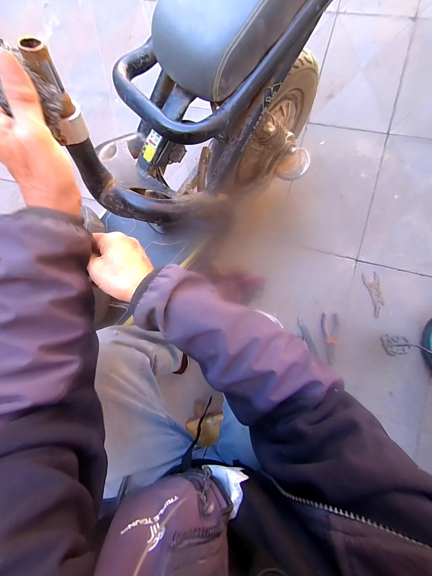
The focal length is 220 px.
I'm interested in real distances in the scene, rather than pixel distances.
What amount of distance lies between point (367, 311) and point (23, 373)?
879 mm

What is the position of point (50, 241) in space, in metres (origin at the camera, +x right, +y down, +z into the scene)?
(-0.158, -0.045, 0.206)

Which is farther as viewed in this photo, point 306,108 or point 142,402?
point 306,108

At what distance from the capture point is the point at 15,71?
0.574 ft

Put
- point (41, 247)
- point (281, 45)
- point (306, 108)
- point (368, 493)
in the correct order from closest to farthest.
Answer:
point (368, 493) → point (41, 247) → point (281, 45) → point (306, 108)

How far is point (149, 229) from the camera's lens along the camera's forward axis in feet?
1.68

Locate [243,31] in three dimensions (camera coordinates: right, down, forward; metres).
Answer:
(0.031, -0.292, 0.246)

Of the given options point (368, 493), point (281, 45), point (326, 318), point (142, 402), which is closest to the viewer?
point (368, 493)

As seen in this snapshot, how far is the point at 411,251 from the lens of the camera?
71.5 cm

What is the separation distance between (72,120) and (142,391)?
0.43m

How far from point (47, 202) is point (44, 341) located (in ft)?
0.45

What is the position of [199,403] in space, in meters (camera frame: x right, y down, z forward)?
(-0.058, 0.412, 0.770)

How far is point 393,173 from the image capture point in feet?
2.48

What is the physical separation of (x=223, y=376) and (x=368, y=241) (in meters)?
0.78

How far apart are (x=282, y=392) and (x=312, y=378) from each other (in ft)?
0.13

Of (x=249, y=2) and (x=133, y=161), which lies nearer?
(x=249, y=2)

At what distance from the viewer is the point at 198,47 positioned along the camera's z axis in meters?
0.26

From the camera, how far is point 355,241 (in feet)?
2.53

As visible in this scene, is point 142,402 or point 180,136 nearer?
point 180,136

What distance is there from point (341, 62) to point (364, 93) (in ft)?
0.49

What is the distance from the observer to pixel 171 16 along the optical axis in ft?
0.85

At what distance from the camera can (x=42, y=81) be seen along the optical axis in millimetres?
196

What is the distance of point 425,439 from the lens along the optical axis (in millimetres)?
671
